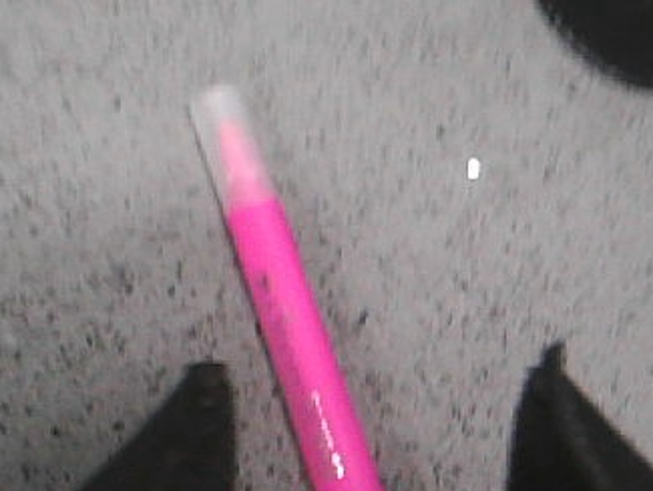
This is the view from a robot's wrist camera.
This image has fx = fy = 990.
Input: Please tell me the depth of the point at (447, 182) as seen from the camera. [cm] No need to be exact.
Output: About 30 centimeters.
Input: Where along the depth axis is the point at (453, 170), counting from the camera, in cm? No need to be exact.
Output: I'd estimate 30 centimeters.
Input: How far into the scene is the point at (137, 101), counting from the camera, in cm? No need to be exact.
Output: Approximately 28 centimeters.
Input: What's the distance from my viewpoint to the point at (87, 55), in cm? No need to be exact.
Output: Depth: 27 centimeters.
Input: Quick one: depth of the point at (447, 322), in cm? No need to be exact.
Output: Maybe 29 centimeters.
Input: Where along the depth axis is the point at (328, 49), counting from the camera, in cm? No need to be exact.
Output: It's roughly 30 centimeters from the lens.
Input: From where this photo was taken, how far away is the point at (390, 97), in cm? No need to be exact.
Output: Estimated at 30 centimeters.
